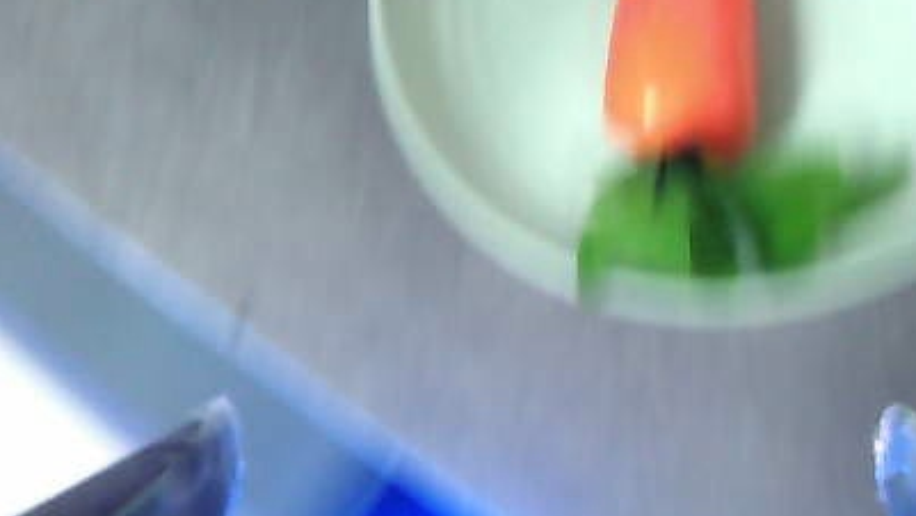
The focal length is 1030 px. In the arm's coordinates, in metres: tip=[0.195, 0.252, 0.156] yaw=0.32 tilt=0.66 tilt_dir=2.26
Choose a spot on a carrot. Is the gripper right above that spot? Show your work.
Carrot: at (679, 65)
Where the gripper would land: (710, 466)
Gap right in the picture ≈ 0.001 m
Gap up in the picture ≈ 0.093 m
Picture right, in the arm's axes = (cos(yaw), sin(yaw)) = (cos(0.32), sin(0.32)) = (0.949, 0.315)
Picture up, in the arm's axes = (-sin(yaw), cos(yaw)) = (-0.315, 0.949)
Move = gap right * picture right + gap up * picture up = 0.001 * (0.949, 0.315) + 0.093 * (-0.315, 0.949) = (-0.028, 0.089) m
New position = tip + move = (0.195, 0.252) + (-0.028, 0.089) = (0.167, 0.341) m
Distance to move = sqrt((-0.028)^2 + 0.089^2) = 0.093 m
Lined up (within 0.02 m)? 0.093 >= 0.02, so no
